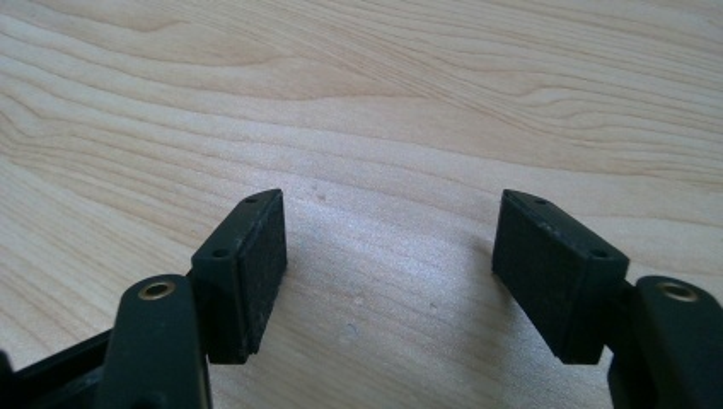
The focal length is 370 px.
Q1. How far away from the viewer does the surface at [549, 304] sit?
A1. 2.8 inches

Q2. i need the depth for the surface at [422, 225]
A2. 4.5 inches

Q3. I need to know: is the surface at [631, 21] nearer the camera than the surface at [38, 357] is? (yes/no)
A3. no

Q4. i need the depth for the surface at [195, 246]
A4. 4.5 inches

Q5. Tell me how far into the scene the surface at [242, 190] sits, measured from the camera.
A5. 4.8 inches

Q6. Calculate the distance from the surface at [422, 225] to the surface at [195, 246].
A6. 2.8 inches

